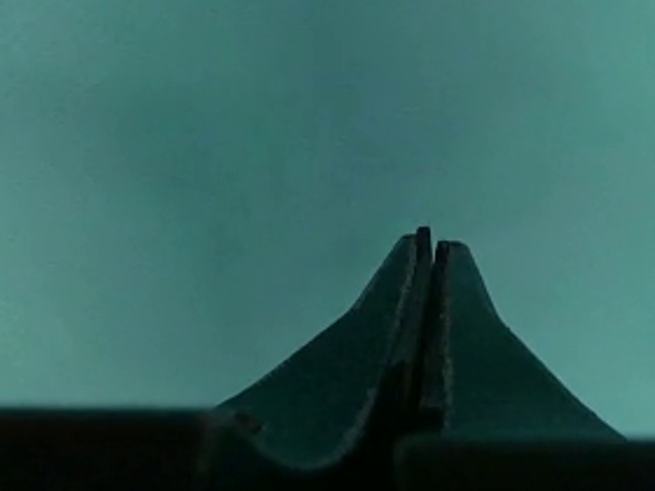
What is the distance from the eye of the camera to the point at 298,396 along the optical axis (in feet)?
0.28

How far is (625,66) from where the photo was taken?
0.626 feet

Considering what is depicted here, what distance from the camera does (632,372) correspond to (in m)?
0.24

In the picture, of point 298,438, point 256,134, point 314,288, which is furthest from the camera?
point 314,288

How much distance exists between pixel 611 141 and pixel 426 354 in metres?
0.12

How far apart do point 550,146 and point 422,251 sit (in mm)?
70

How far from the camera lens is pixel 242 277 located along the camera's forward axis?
195mm

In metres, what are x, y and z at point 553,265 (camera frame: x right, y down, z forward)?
(0.054, 0.005, 0.215)

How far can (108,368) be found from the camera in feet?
0.65

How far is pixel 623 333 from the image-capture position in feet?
0.77

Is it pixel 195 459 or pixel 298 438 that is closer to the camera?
pixel 195 459

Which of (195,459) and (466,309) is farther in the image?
(466,309)

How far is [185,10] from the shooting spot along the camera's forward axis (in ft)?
0.54

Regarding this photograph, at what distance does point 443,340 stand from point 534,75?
4.04 inches

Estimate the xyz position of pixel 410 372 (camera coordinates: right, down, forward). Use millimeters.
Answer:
(8, 13, 93)

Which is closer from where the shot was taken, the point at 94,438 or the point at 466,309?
the point at 94,438

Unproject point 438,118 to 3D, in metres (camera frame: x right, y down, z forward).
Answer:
(0.023, -0.026, 0.187)

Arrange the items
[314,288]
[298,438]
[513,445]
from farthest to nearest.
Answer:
[314,288]
[298,438]
[513,445]

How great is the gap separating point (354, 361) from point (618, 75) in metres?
0.12

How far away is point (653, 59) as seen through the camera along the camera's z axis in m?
0.19

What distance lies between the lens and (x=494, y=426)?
78mm

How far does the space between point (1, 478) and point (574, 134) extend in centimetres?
17.7

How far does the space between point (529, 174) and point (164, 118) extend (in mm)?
79
